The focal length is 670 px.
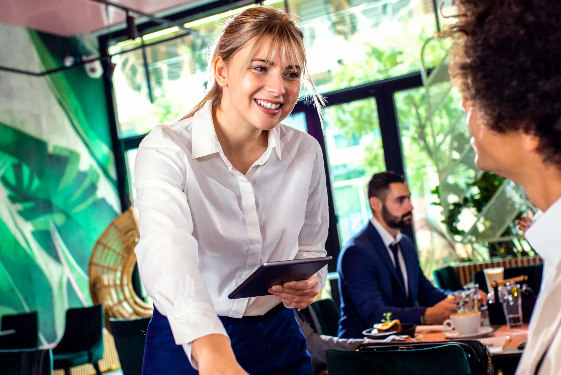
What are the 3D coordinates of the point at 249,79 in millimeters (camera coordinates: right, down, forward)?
(-77, -265, 1659)

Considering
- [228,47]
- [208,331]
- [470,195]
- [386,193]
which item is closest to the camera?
[208,331]

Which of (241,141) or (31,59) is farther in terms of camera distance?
(31,59)

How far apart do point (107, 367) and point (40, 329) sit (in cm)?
96

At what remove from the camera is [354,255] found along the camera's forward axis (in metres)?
3.51

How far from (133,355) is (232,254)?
8.74 feet

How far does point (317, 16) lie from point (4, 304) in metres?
4.53

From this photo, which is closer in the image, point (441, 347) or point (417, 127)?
point (441, 347)

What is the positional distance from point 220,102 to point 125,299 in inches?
235

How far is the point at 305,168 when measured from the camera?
1.85m

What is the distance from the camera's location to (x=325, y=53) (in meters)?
7.41

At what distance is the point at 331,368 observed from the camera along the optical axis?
205cm

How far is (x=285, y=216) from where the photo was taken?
1788mm

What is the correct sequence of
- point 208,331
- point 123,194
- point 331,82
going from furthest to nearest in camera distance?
point 123,194 → point 331,82 → point 208,331

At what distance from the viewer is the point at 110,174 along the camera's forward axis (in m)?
8.67

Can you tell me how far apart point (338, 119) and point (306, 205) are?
557 centimetres

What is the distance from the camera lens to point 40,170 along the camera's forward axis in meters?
7.62

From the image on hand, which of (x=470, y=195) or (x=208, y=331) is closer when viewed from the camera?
(x=208, y=331)

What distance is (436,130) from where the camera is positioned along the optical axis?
20.5 feet

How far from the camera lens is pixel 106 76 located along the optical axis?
8.75 meters

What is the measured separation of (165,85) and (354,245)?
212 inches

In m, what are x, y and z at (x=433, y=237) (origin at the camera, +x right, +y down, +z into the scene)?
(1.53, 0.50, 6.76)

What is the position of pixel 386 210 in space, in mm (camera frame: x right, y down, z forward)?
(589, 127, 3732)
